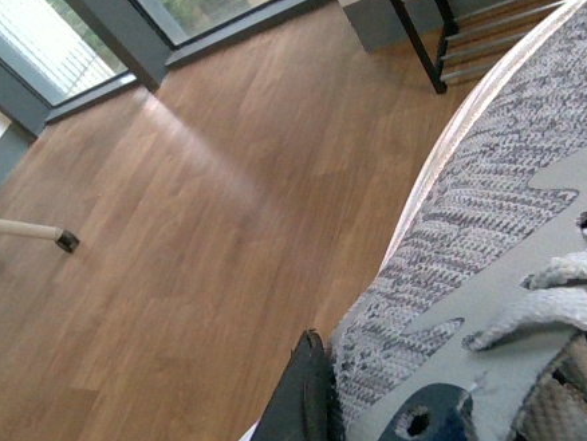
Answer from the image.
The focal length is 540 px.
Input: What's the distance to pixel [420, 390] from the camera position, in millimeters?
Output: 71 millimetres
Input: Which sits closer to the camera, pixel [517, 128] or pixel [107, 353], in this frame?
Output: pixel [517, 128]
Input: Give the depth of pixel [535, 42] relative to the camera. [millimeters]
Output: 129 millimetres
Input: Tell me how far into the scene pixel [136, 296] sits, measured from the camera. [millimeters]
Output: 1060 millimetres
Input: Could you estimate how far pixel [203, 212] is from the camera, in millimeters?
Output: 1117 millimetres
